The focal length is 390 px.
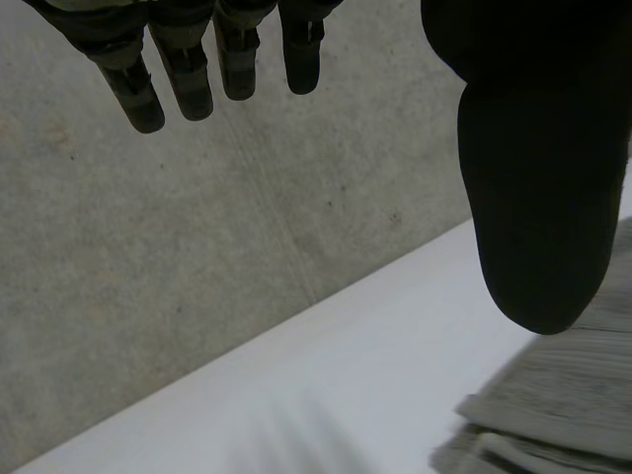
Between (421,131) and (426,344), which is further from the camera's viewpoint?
(421,131)

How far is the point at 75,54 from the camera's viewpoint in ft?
1.844

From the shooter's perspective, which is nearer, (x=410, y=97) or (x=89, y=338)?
(x=89, y=338)

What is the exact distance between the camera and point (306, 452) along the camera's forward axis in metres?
0.318

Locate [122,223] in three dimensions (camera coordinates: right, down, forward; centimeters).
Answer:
(-29.5, -2.5, 58.8)

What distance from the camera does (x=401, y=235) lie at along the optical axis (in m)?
0.751

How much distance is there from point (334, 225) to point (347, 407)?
1.287 feet

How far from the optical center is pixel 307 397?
1.320ft

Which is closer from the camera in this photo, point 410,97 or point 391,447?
point 391,447

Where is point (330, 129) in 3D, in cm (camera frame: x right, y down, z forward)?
(2.4, -19.9, 69.9)

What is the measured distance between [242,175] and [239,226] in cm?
8.6

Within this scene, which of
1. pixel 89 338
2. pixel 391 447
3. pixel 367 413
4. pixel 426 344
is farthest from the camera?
pixel 89 338

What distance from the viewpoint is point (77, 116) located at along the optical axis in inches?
22.26

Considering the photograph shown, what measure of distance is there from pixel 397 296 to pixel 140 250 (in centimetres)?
39.7

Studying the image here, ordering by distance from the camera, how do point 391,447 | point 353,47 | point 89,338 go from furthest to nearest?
point 353,47, point 89,338, point 391,447

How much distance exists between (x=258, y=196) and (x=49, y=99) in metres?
0.330

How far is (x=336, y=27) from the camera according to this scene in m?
0.701

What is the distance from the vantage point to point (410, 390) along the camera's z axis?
13.42 inches

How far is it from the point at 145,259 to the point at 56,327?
0.155m

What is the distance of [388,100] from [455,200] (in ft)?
0.802

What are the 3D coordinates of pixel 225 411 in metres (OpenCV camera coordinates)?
(-0.106, 0.199, 0.448)

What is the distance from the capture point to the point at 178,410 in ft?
1.655

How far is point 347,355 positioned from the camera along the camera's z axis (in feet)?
1.503
